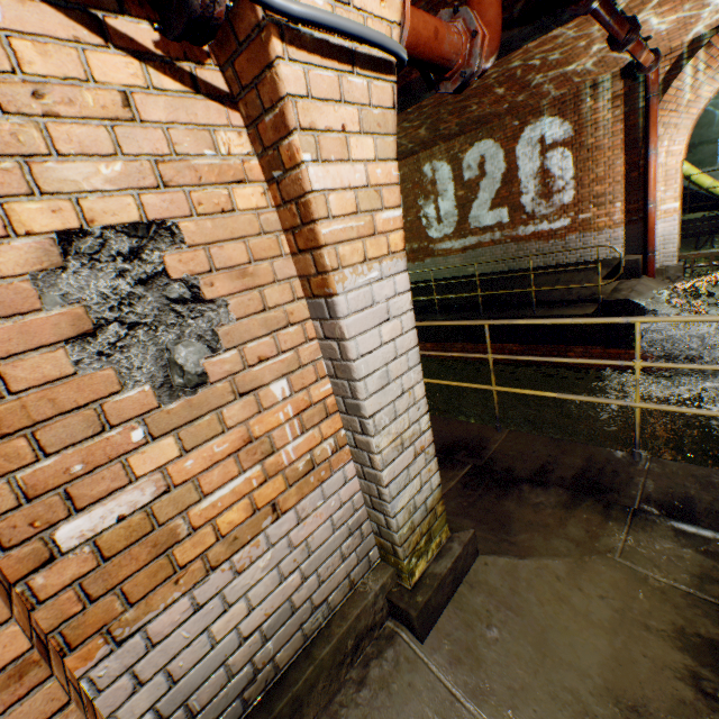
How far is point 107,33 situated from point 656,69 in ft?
31.5

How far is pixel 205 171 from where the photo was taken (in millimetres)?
1213

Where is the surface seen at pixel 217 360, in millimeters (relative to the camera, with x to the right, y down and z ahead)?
(-505, 2, 1278)

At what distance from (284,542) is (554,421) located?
876 cm

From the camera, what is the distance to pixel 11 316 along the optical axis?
0.90 m

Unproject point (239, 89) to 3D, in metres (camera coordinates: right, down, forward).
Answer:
(-0.41, -0.93, 1.24)

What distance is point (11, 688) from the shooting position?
2.67ft

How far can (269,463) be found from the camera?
1452mm

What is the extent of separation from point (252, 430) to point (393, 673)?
1.37 m

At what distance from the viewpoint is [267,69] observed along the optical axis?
1125 mm

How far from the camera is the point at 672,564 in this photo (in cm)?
217

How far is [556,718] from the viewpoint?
161 centimetres

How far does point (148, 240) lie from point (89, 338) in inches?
13.4

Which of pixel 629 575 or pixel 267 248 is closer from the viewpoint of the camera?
pixel 267 248

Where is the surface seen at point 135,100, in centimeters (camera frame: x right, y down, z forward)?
(-66, -76, 106)

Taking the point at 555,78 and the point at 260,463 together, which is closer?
the point at 260,463

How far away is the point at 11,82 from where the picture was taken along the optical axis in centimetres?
88

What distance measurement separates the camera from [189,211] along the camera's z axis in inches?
46.6

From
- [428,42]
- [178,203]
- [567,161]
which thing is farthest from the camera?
[567,161]

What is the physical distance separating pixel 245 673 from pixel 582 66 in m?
10.3

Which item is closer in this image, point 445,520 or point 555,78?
point 445,520

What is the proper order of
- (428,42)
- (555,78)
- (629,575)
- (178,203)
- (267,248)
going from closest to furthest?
(178,203)
(267,248)
(428,42)
(629,575)
(555,78)

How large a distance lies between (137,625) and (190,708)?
0.43 meters
